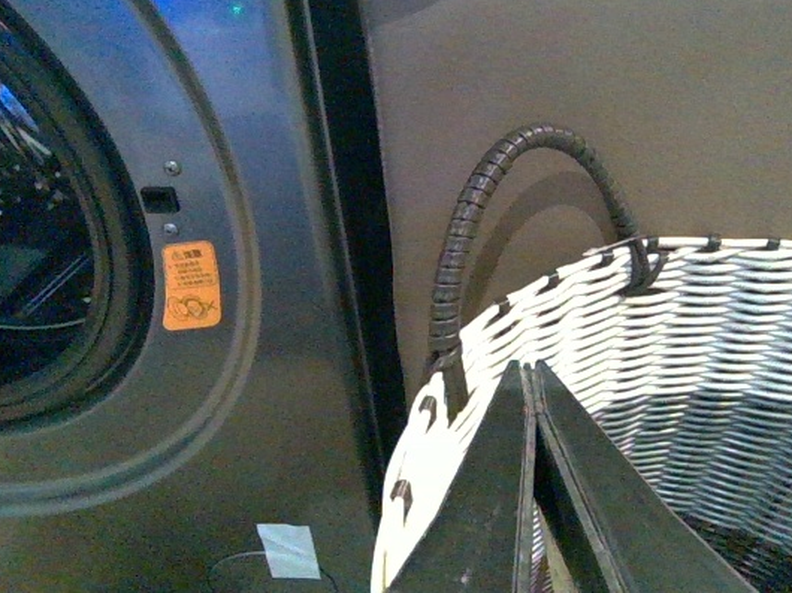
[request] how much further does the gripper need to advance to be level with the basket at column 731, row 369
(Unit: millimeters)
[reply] 207 millimeters forward.
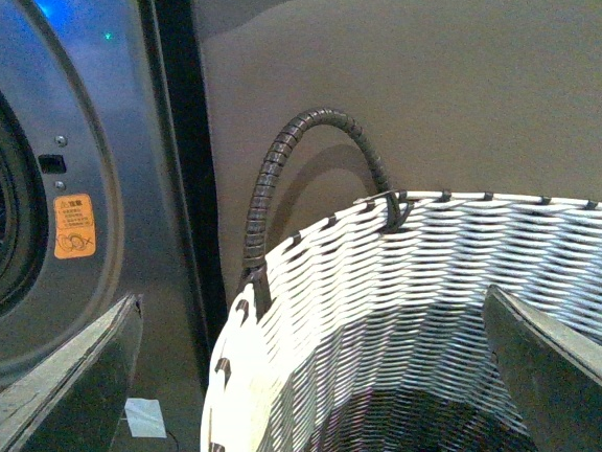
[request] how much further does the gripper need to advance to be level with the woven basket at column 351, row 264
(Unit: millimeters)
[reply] 184 millimeters forward.
